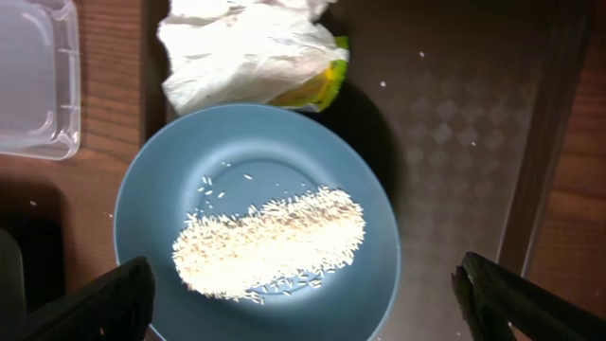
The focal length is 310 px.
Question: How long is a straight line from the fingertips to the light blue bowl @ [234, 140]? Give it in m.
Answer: 0.157

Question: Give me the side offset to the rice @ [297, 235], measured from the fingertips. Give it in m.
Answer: left by 0.003

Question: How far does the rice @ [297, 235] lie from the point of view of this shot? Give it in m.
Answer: 0.242

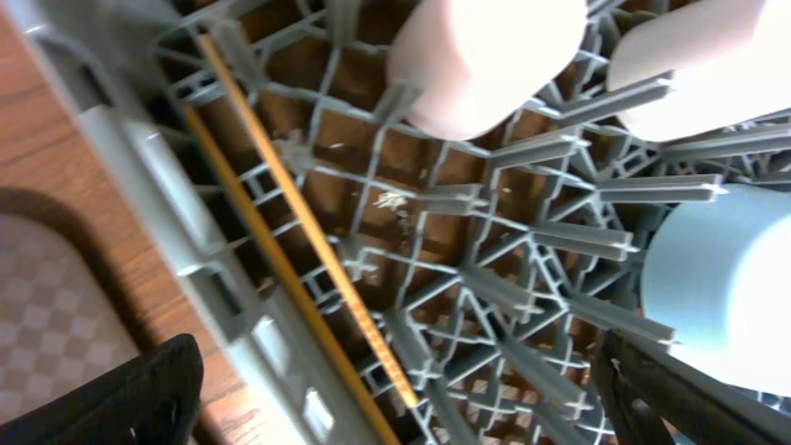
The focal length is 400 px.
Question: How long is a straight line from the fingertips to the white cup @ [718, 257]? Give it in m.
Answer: 0.197

